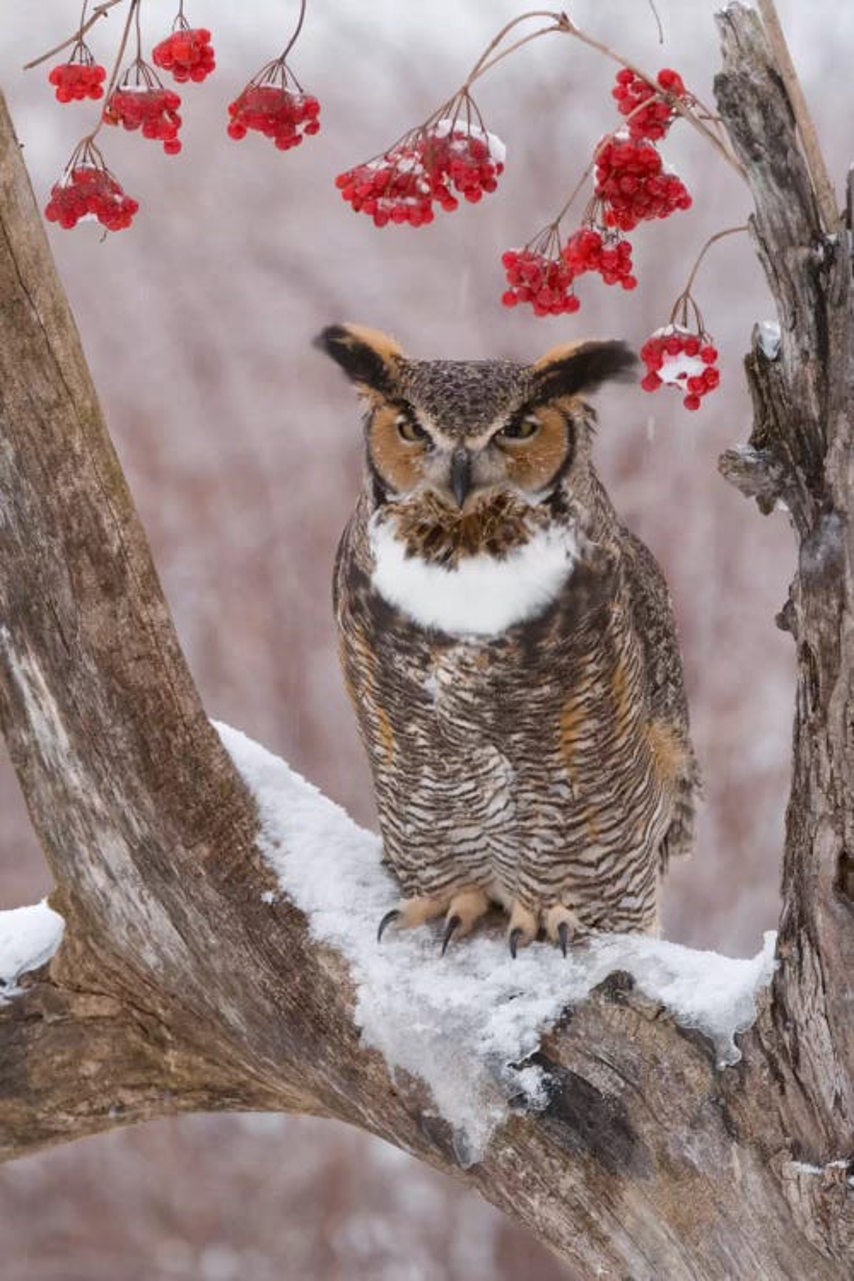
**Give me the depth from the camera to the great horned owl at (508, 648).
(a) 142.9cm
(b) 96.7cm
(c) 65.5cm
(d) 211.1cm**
(a)

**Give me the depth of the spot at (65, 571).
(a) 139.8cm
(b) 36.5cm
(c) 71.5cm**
(a)

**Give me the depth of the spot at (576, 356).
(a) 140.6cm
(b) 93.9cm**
(a)

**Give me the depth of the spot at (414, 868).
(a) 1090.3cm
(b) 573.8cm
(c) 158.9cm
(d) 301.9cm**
(c)

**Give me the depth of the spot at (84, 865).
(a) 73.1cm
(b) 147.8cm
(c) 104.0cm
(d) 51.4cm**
(b)

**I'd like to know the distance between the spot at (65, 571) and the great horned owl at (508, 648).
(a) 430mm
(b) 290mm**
(b)

